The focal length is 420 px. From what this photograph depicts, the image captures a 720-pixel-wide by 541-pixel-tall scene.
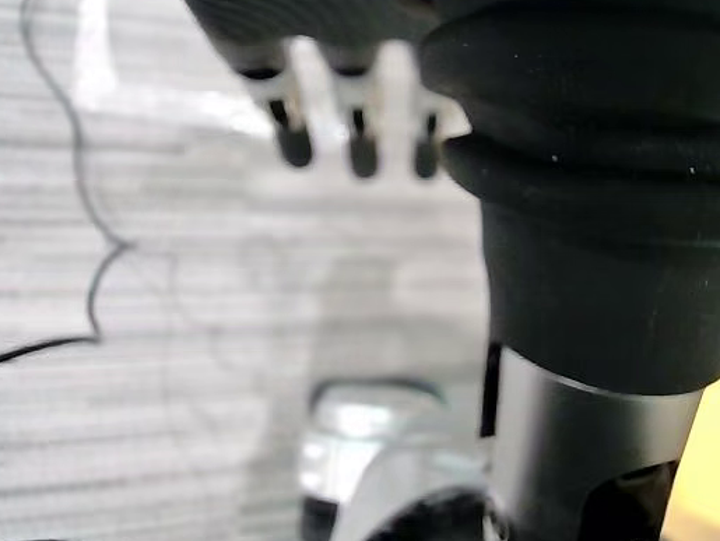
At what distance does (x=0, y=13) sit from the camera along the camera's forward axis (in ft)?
1.86

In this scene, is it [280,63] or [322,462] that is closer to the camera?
[280,63]

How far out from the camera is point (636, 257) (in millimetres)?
60

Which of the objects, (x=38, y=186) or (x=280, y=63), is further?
(x=38, y=186)

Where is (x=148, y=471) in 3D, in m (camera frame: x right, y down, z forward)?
(-0.251, 0.240, 0.522)

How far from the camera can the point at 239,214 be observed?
0.60m

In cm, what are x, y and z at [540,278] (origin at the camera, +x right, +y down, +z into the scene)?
(3.0, 0.1, 6.9)

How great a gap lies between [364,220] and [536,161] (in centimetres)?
59.2

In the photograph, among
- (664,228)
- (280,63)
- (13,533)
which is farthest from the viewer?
(13,533)

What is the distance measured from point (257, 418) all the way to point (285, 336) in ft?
0.36

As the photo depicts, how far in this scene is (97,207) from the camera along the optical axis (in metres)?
0.56

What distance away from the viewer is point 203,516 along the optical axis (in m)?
0.52

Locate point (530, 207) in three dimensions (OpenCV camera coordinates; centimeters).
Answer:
(2.6, -1.0, 6.3)

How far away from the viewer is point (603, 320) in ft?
0.22

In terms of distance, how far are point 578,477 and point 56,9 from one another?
2.606 feet

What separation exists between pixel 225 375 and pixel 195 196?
247 millimetres

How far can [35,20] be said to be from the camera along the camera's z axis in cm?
57.6

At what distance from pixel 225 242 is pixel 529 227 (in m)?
0.57

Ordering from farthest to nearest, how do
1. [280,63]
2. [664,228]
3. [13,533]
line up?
[13,533], [280,63], [664,228]

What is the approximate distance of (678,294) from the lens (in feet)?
0.20

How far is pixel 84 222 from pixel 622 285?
631 mm

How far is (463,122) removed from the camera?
0.14 m

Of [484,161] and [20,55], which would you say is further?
[20,55]
